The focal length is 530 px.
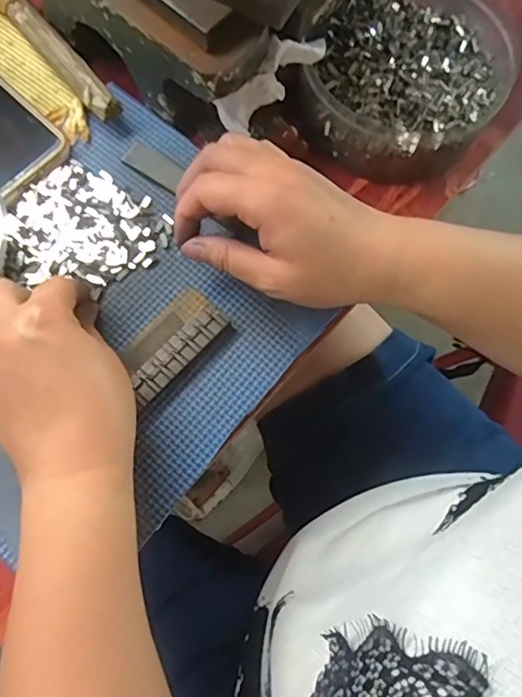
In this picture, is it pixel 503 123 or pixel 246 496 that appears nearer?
pixel 503 123

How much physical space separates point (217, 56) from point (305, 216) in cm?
11.8

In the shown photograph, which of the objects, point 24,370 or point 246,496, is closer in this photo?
point 24,370

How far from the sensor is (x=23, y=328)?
23.7 centimetres

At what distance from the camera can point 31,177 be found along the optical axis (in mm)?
346

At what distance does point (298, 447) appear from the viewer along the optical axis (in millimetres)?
508

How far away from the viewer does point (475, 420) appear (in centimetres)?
48.8

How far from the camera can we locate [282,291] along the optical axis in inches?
11.73

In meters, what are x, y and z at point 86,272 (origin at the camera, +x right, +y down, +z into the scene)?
(-0.112, -0.047, 0.331)

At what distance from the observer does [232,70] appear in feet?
1.041

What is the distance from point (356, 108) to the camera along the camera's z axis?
375 millimetres

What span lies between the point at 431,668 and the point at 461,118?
0.325m

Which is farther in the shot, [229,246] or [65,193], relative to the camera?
[65,193]

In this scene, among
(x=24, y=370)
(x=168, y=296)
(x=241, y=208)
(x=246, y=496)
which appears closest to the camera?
(x=24, y=370)

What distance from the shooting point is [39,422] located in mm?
237

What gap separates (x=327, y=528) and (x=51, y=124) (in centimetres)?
34.9

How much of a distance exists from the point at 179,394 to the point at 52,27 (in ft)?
0.923

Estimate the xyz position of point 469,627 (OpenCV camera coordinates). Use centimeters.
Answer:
(7.5, 10.0, 18.9)

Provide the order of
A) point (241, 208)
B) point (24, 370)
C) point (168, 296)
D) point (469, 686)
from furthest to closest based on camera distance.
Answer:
point (168, 296)
point (241, 208)
point (24, 370)
point (469, 686)

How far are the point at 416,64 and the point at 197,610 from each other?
41.6cm

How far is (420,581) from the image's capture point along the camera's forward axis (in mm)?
222

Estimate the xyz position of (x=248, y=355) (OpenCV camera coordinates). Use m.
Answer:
(-0.009, 0.005, 0.328)

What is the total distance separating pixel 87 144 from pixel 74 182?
36mm
